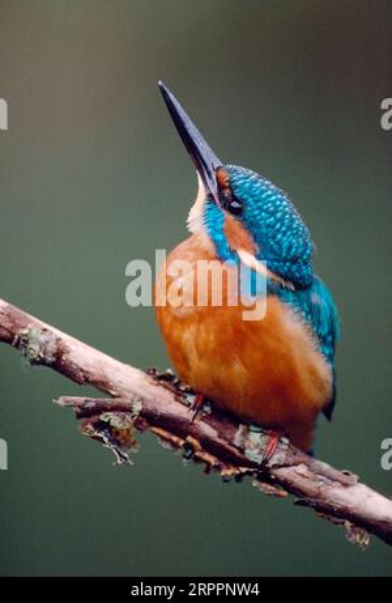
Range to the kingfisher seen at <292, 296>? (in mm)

372

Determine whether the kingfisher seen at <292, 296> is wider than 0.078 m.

no

